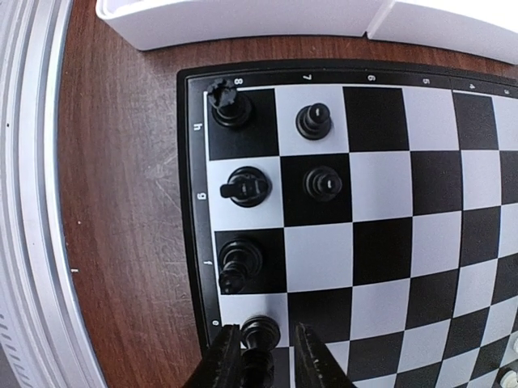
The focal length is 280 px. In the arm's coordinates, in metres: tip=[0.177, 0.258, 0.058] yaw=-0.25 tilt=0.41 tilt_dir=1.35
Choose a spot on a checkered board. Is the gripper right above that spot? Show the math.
Checkered board: pixel (400, 268)
Where the gripper would land: (268, 306)
Offset right in the picture ≈ 0.065 m
Offset up in the picture ≈ 0.015 m
Picture right, in the arm's axes = (cos(yaw), sin(yaw)) = (cos(-0.25), sin(-0.25)) = (0.969, -0.247)
Picture up, in the arm's axes = (-sin(yaw), cos(yaw)) = (0.247, 0.969)
Move = offset right × picture right + offset up × picture up = 0.065 × (0.969, -0.247) + 0.015 × (0.247, 0.969) = (0.067, -0.002) m
New position = tip + move = (0.177, 0.258) + (0.067, -0.002) = (0.244, 0.256) m
Length of the move = √(0.067² + (-0.002)²) = 0.067 m
Lined up (within 0.02 m)? 0.067 ≥ 0.02, so no
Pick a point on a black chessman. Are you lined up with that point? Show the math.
Black chessman: pixel (260, 331)
Where the gripper would land: (268, 306)
Offset right in the picture ≈ -0.003 m
Offset up in the picture ≈ -0.006 m
Picture right, in the arm's axes = (cos(yaw), sin(yaw)) = (cos(-0.25), sin(-0.25)) = (0.969, -0.247)
Picture up, in the arm's axes = (-sin(yaw), cos(yaw)) = (0.247, 0.969)
Move = offset right × picture right + offset up × picture up = -0.003 × (0.969, -0.247) + (-0.006) × (0.247, 0.969) = (-0.004, -0.005) m
New position = tip + move = (0.177, 0.258) + (-0.004, -0.005) = (0.173, 0.253) m
Length of the move = √((-0.004)² + (-0.005)²) = 0.006 m
Lined up (within 0.02 m)? 0.006 < 0.02, so yes
